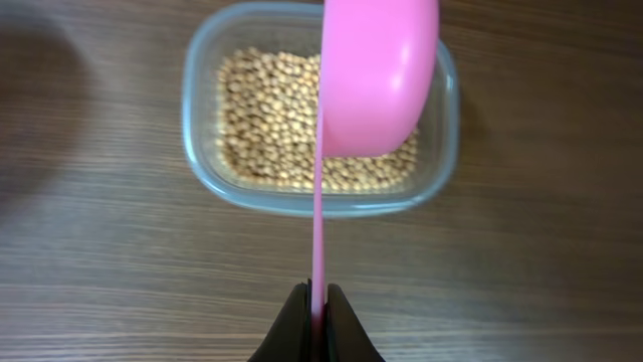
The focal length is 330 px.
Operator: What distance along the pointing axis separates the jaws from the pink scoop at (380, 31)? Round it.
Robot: About 4 centimeters along the axis.
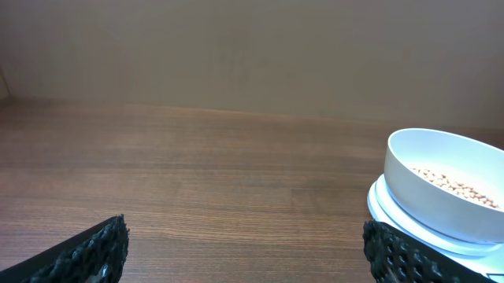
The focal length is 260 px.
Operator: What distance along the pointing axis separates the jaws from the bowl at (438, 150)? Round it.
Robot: About 25 centimeters along the axis.
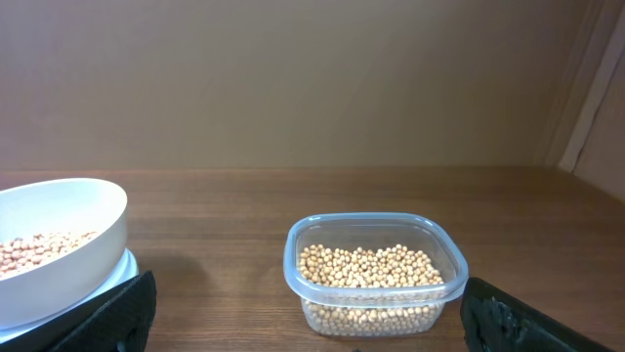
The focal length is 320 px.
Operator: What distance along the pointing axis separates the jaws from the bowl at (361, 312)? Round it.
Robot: About 12 centimeters along the axis.
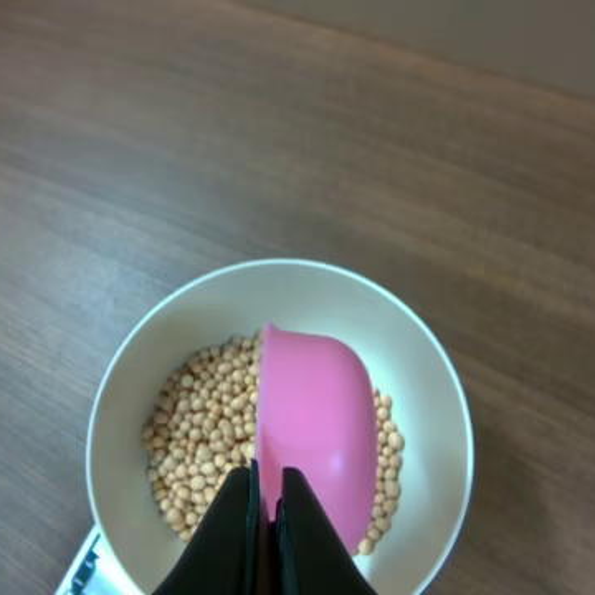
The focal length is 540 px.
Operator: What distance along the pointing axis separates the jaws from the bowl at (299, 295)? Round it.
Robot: About 18 centimeters along the axis.
